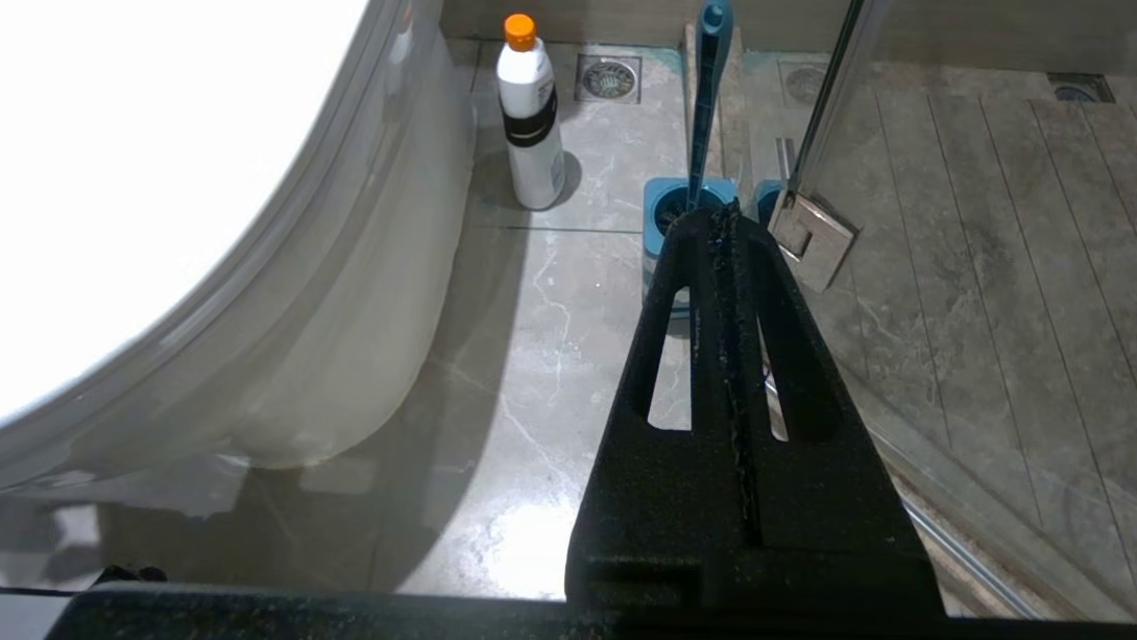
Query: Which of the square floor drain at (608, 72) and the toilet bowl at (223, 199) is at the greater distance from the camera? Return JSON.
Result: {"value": "square floor drain"}
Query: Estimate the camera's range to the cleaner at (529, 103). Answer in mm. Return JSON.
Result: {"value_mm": 679}
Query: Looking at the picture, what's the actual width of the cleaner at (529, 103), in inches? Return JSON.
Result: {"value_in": 2.3}
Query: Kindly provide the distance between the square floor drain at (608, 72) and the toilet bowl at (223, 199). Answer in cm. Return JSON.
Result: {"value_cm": 65.7}
